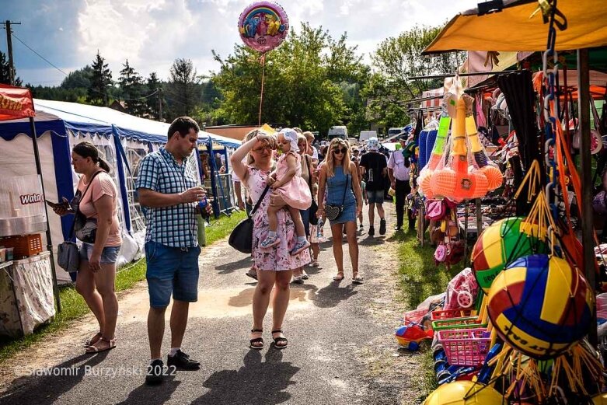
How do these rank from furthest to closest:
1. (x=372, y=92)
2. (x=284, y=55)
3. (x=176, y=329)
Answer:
(x=372, y=92)
(x=284, y=55)
(x=176, y=329)

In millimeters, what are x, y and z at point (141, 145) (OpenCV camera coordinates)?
(-3524, -1237, 12344)

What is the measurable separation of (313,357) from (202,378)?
39.4 inches

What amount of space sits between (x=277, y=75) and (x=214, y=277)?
30285 mm

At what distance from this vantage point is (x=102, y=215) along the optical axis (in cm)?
509

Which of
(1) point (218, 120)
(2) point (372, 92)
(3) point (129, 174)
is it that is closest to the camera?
(3) point (129, 174)

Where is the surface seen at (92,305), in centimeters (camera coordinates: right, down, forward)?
(-201, 98, 538)

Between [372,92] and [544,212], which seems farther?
[372,92]

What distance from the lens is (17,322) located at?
19.1 ft

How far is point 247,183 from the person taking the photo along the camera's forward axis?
5383mm

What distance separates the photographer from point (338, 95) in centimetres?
4153

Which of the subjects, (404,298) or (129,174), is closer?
(404,298)

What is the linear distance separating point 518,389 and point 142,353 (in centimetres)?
372

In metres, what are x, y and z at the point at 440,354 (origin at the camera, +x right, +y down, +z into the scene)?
(1.05, 1.16, 4.33)

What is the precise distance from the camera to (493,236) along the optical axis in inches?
114

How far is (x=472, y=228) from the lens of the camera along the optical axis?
731 cm

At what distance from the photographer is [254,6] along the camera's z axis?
11.3 metres

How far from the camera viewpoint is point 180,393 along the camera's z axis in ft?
14.1

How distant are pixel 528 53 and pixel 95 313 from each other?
4.71 m

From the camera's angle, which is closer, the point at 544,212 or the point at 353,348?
the point at 544,212

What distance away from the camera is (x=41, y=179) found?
684cm

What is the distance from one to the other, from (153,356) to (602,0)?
3950 millimetres

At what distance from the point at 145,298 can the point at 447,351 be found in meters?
4.87
